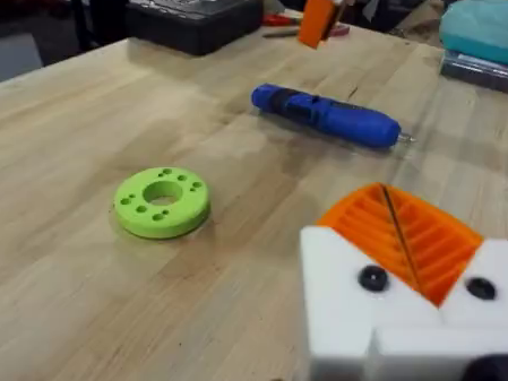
Question: Is the blue screwdriver more than 90 mm wide, edge to edge? Return a boolean.
Answer: False

Question: What's the distance to the blue screwdriver from the camera position?
Answer: 521 mm.

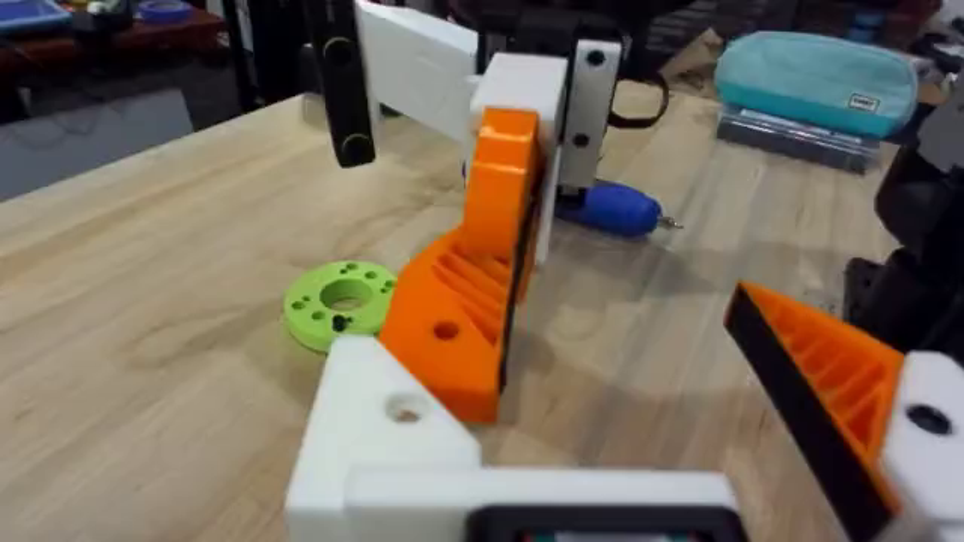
Question: Is the teal pouch more than 50 mm wide, edge to edge? Return a boolean.
Answer: True

Question: What's the distance to the teal pouch from the camera position?
Answer: 698 mm.

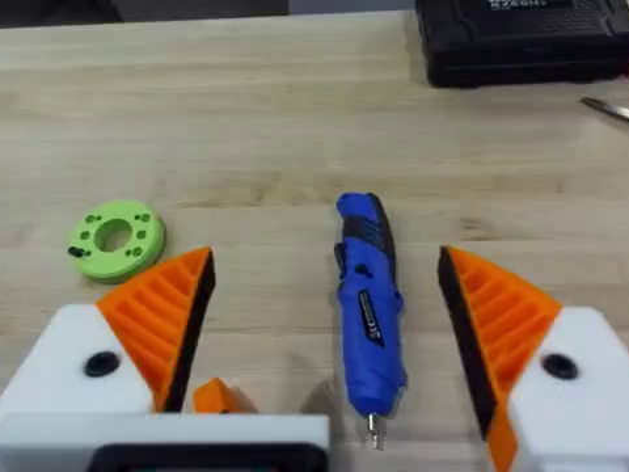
Question: What's the distance to the blue screwdriver from the camera position?
Answer: 401 mm.

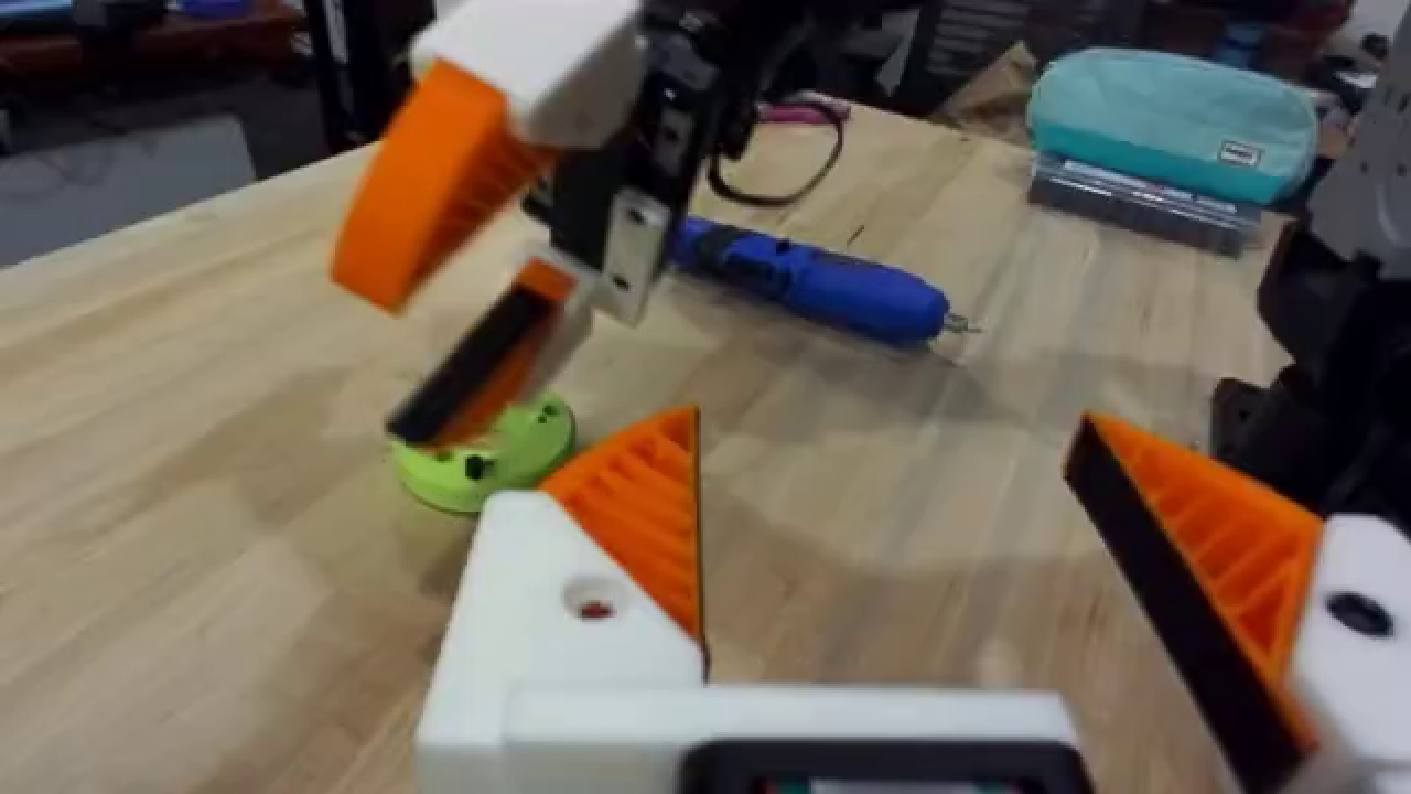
Question: What's the distance to the teal pouch from the camera position?
Answer: 706 mm.

